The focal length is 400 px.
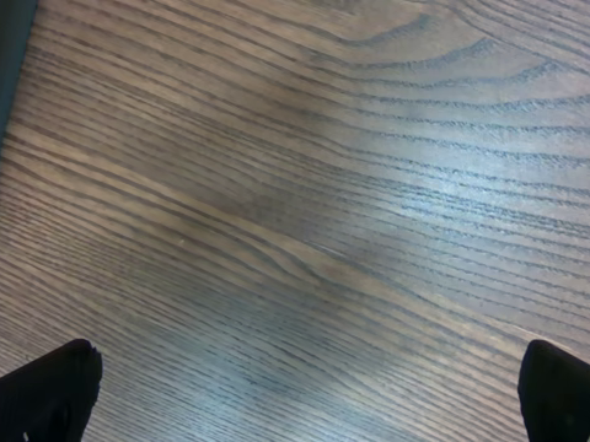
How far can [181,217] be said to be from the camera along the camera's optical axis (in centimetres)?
20.5

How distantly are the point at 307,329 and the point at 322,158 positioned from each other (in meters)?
0.086

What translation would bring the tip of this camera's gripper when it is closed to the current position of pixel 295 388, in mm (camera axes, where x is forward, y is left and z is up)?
(112, 1, -53)

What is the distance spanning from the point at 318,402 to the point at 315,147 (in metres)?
0.130

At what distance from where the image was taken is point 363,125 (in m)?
0.191

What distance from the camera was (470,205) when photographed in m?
0.189

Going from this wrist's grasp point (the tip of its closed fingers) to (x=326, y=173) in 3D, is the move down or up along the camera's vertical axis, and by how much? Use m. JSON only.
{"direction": "up", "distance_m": 0.057}

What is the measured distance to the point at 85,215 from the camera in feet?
0.690

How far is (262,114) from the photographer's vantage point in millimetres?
195

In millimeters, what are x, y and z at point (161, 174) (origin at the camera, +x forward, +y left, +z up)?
(204, 68, 23)

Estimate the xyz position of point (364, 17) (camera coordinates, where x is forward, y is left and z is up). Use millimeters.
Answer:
(186, -33, 95)

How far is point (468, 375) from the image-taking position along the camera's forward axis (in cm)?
19.7

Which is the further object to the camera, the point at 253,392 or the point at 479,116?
the point at 253,392

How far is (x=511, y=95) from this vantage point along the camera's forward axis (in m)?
0.182

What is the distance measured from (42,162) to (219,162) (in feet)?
0.312

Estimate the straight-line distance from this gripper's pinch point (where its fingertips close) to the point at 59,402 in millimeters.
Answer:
51

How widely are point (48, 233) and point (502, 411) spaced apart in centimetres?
25.3

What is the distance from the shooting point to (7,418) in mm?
66

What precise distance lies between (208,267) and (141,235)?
39mm

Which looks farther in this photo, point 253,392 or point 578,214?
point 253,392

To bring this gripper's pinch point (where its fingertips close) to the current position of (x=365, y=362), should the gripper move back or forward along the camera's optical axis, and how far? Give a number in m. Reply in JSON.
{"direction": "forward", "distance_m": 0.107}

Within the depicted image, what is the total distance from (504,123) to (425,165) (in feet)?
0.133

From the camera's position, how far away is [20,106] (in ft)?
0.683

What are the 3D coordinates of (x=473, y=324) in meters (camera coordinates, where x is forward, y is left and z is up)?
(0.194, -0.088, -0.051)
